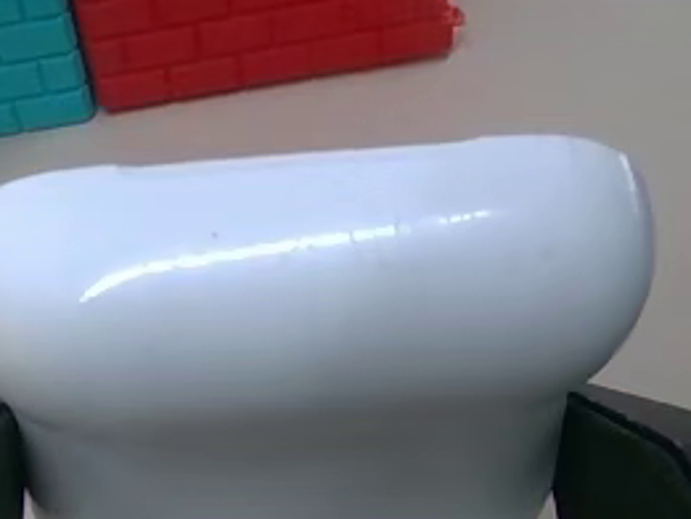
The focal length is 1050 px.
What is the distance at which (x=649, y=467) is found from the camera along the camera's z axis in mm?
83

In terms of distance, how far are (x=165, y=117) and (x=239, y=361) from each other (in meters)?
0.14

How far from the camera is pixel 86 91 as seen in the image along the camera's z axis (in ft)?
0.66

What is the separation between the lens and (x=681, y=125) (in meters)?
0.20

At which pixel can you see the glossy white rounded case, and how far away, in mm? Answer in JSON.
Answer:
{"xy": [297, 364], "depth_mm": 77}

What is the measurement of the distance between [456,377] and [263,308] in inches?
0.61

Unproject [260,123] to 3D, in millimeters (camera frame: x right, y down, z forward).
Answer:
(-16, -25, 200)

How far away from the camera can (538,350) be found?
0.260 ft

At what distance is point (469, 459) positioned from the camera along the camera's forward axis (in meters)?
0.09

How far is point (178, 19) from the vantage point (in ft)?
0.64

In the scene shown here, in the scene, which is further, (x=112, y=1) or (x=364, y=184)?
(x=112, y=1)

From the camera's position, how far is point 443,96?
0.664ft

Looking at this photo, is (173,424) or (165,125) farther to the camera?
(165,125)

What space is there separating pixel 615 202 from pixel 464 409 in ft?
0.06

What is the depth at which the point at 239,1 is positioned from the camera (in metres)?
0.19

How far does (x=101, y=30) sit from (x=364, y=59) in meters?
0.05

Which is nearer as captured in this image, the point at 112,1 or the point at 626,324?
the point at 626,324

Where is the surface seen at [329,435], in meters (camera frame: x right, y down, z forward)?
(-0.001, 0.015, 0.086)
